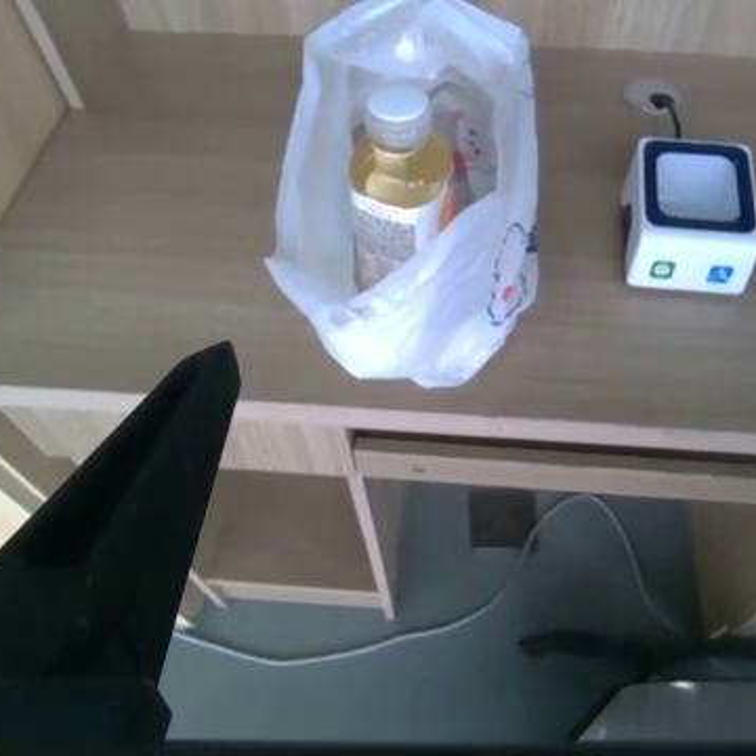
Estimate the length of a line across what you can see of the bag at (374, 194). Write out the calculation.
True size ≈ 17.6 cm
Edges: (280, 194), (534, 194)
Apparent size = 534 - 280 = 254 px
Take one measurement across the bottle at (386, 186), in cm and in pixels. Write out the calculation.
True size ≈ 6.1 cm
Edges: (351, 186), (448, 186)
Apparent size = 448 - 351 = 97 px
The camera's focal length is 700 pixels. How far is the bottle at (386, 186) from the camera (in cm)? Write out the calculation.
Distance from the camera = focal length * true size / apparent size = 700 * 6.1 / 97 = 44.0 cm
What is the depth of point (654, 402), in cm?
50.5
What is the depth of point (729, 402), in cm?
50.5
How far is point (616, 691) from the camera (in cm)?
103.4
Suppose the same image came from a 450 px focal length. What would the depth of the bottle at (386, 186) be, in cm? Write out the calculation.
Distance from the camera = focal length * true size / apparent size = 450 * 6.1 / 97 = 28.3 cm
